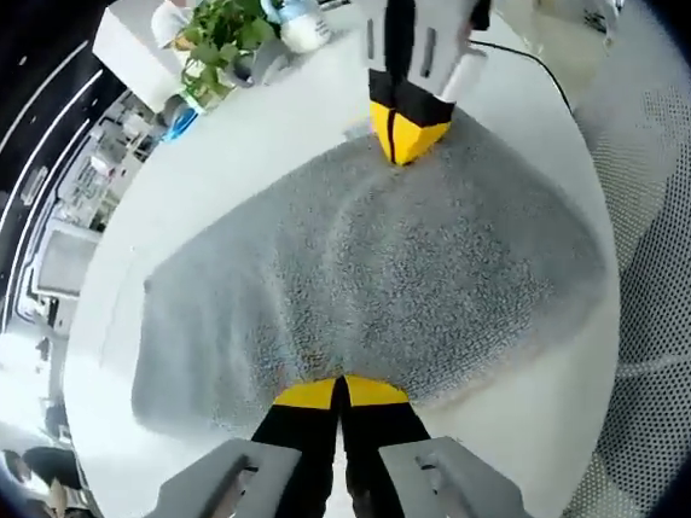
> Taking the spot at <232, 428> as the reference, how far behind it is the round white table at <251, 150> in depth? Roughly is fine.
~16 centimeters.
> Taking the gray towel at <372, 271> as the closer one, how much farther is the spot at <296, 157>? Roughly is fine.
~10 centimeters.
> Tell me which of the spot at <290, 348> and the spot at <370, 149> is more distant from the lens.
The spot at <370, 149>.
